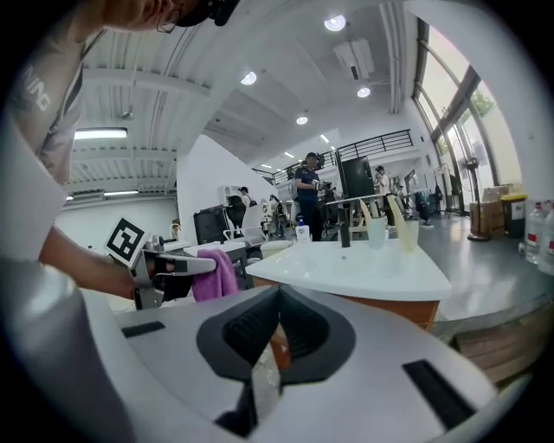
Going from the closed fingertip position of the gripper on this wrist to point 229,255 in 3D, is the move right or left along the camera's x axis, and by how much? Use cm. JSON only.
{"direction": "left", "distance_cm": 40.0}

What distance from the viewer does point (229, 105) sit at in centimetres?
414.1

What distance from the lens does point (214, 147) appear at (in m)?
3.656

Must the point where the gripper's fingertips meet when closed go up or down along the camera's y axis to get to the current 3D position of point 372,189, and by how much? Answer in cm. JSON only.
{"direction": "up", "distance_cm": 41.9}

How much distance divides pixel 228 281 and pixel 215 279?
2.7 centimetres

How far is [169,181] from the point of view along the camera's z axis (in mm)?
3535

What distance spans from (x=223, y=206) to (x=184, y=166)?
1.295 metres

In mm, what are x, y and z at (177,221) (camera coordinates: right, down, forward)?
(-2612, 8, 2832)

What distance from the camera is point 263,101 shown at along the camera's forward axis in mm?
4321

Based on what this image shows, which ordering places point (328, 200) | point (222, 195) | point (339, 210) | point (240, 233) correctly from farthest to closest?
point (222, 195) > point (328, 200) > point (240, 233) > point (339, 210)

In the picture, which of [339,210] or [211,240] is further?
[211,240]

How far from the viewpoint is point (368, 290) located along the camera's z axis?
0.230m

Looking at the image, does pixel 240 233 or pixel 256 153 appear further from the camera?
pixel 256 153

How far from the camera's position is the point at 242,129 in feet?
19.434

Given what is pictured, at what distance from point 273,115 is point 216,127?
286.0 centimetres

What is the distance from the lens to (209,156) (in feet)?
11.453

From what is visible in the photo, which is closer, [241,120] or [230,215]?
[230,215]

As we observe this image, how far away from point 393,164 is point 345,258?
21.136 feet

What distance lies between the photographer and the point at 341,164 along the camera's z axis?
1110mm

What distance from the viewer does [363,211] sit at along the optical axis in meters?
0.490

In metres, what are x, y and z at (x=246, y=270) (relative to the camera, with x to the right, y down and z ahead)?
(-0.136, 0.195, 0.493)

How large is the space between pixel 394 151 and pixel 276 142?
597.4 centimetres

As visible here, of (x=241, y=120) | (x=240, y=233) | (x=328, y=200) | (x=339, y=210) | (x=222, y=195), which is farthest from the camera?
(x=241, y=120)

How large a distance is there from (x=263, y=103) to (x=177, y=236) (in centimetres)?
594.5

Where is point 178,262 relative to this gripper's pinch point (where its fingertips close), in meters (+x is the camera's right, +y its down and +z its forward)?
(-0.158, 0.014, 0.069)

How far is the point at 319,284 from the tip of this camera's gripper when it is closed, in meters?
0.248

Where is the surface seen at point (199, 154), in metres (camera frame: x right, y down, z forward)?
(-2.363, -1.967, 3.216)
